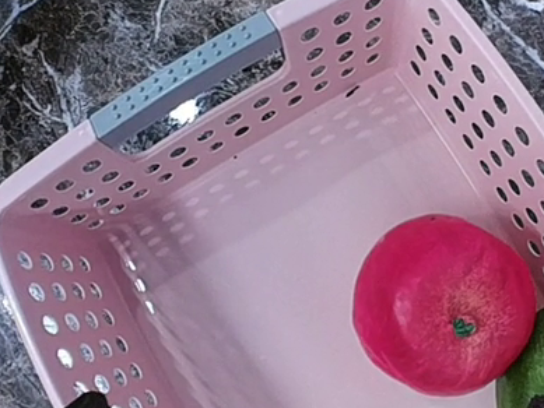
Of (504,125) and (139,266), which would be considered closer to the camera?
(504,125)

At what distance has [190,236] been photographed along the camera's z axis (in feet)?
0.802

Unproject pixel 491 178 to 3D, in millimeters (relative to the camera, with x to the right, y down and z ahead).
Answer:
(101, -12, 205)

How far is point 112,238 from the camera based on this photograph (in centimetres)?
25.1

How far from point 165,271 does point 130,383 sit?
0.202ft

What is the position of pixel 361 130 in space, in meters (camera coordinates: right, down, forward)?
(0.045, -0.037, 0.239)

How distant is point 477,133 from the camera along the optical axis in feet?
0.645

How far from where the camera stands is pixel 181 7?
0.898ft

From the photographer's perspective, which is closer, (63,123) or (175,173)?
(175,173)

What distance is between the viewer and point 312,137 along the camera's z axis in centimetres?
24.3

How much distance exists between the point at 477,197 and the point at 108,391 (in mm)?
196

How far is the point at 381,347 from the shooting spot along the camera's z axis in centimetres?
17.0

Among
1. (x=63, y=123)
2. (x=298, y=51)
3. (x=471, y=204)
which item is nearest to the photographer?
(x=298, y=51)

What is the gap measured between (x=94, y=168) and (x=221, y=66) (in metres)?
0.068

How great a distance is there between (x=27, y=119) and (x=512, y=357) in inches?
11.68

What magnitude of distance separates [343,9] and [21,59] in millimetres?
232

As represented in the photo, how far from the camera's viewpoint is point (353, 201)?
0.769 feet

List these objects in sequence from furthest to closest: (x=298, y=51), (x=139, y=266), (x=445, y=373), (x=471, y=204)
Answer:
(x=139, y=266), (x=471, y=204), (x=298, y=51), (x=445, y=373)

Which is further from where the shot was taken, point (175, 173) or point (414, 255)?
point (175, 173)

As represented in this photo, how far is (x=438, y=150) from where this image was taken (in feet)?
0.759

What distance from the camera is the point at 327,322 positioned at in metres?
0.227

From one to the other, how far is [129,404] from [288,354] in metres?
0.080

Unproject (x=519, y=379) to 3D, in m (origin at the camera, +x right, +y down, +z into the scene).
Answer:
(0.102, 0.075, 0.173)
